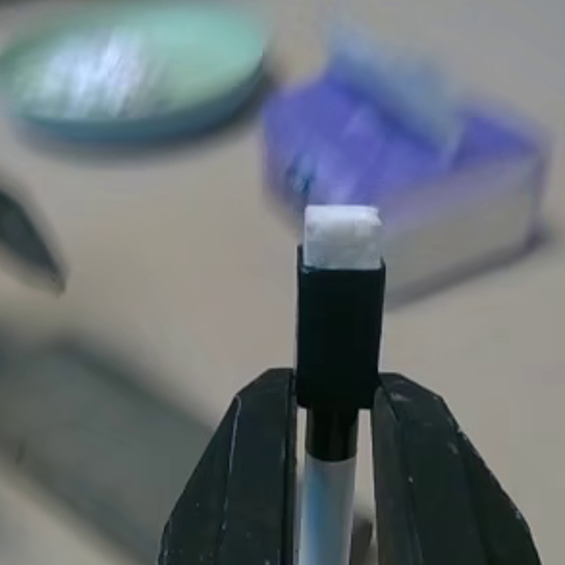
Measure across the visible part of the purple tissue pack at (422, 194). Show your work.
Physical size: about 14.0 cm
Edges: (266, 162), (537, 218)
Size in pixels = sqrt((537 - 266)^2 + (218 - 162)^2) = 277 px
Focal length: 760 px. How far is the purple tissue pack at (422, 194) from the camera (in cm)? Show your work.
Depth = focal length * physical size / size in pixels = 760 * 14.0 / 277 = 38.4 cm
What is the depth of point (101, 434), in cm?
28.1
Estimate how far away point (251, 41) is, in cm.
55.2
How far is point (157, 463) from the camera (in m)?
0.267
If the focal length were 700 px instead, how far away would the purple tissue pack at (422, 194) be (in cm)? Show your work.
Depth = focal length * physical size / size in pixels = 700 * 14.0 / 277 = 35.4 cm
